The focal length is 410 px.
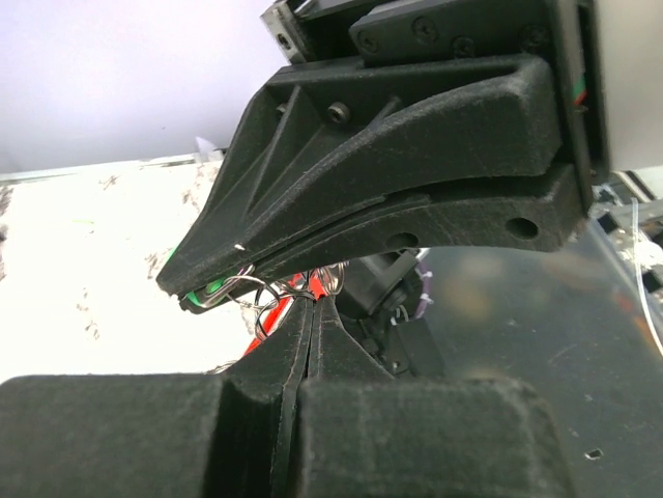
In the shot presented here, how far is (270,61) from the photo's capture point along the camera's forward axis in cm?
52.1

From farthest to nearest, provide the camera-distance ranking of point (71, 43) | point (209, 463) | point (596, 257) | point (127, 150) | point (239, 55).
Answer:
point (596, 257)
point (127, 150)
point (239, 55)
point (71, 43)
point (209, 463)

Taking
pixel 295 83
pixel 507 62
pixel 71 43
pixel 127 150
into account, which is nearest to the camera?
pixel 507 62

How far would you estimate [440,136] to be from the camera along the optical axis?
0.08 metres

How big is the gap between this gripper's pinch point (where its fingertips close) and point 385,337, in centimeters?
34.2

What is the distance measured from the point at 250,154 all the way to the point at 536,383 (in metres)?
0.49

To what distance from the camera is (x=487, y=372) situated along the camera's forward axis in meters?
0.49

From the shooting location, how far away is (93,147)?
0.54 m

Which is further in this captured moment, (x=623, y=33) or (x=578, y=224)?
(x=578, y=224)

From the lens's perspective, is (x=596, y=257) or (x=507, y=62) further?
(x=596, y=257)

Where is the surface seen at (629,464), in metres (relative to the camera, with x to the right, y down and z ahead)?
(0.348, 0.248, 0.474)

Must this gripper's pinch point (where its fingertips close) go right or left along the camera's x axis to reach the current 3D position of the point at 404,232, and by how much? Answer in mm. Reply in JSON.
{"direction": "right", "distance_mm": 26}

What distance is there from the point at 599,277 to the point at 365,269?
445 mm

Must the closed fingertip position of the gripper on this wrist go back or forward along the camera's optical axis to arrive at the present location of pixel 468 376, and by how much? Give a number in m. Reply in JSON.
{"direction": "forward", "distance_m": 0.335}

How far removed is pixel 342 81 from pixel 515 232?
6.0cm

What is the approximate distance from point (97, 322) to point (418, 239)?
417 millimetres

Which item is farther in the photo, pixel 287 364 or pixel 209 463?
pixel 287 364

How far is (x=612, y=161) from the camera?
0.10m

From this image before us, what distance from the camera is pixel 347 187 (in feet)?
0.33

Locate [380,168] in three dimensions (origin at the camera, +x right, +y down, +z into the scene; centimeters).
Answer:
(1.1, -2.0, 9.6)

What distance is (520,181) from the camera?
0.09 m

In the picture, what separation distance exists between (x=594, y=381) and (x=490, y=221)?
543 millimetres

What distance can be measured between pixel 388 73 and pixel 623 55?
0.05 meters

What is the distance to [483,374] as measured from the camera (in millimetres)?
490

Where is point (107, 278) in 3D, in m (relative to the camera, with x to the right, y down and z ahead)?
(-0.251, 0.027, 0.445)

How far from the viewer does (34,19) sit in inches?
15.54

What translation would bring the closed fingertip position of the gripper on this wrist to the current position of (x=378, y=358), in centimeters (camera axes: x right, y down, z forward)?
(5.6, 9.8, 30.5)
